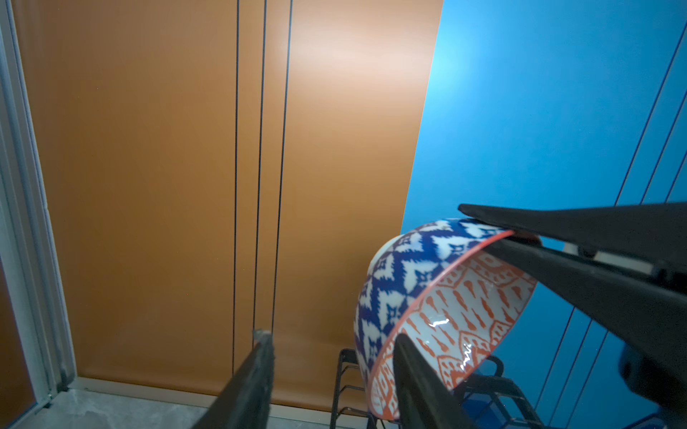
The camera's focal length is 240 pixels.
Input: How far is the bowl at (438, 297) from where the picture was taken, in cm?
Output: 16.9
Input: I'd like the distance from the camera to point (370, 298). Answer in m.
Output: 0.110
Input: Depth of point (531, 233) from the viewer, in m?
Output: 0.103
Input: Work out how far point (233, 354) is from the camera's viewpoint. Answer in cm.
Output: 46.9
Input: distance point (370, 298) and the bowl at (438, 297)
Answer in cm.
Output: 8.4
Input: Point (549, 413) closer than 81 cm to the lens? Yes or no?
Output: yes
